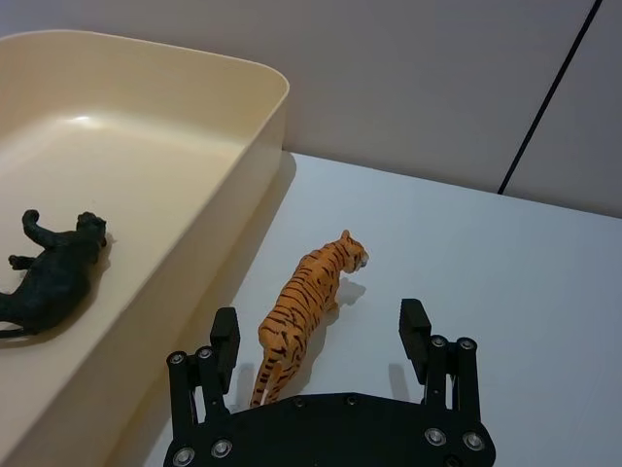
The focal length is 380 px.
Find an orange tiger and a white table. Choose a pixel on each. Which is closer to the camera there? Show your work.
Orange tiger: at (309, 292), depth ≈ 19.1 cm
White table: at (504, 271), depth ≈ 29.2 cm
Depths: 19.1 < 29.2
Answer: orange tiger
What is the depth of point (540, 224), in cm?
33.2
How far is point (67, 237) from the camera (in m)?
0.23
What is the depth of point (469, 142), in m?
0.34
